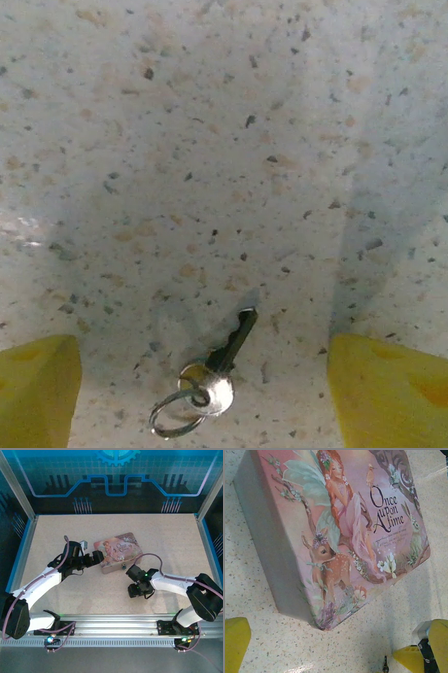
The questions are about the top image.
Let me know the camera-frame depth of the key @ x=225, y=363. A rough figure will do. Roughly 10 cm
